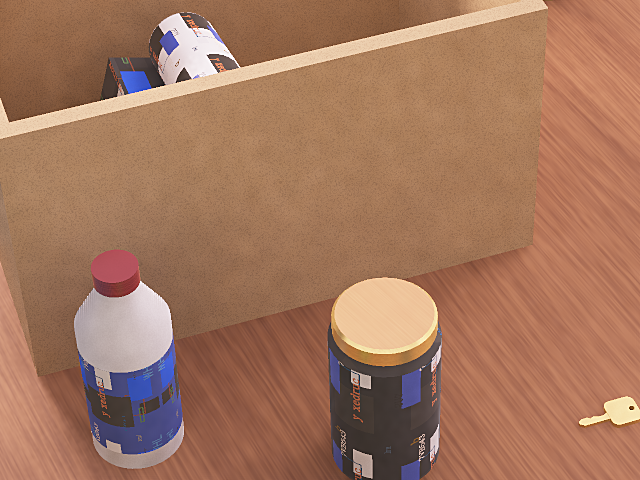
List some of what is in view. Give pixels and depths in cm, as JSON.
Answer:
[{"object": "key", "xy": [616, 414], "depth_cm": 131.5}, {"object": "jar", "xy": [385, 380], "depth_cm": 119.8}]

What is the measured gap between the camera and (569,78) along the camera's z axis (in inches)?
62.38

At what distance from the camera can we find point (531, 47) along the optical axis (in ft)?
4.30

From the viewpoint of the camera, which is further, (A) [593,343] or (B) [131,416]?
(A) [593,343]

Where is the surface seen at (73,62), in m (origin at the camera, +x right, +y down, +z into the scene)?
(-0.192, -0.138, 1.501)

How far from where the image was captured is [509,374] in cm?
134.9

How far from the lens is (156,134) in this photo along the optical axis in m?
1.25

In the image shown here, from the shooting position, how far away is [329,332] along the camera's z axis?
48.14 inches

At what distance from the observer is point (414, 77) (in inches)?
50.88

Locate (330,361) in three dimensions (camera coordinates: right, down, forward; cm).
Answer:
(0.7, 7.7, 122.3)

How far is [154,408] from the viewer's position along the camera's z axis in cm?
126.3

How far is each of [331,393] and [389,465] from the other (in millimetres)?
62

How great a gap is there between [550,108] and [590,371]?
288 millimetres

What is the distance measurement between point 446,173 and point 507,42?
11.3 centimetres

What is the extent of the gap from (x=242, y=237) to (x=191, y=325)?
8.4 centimetres

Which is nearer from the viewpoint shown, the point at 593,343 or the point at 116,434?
the point at 116,434

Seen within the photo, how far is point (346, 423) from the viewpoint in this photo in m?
1.24
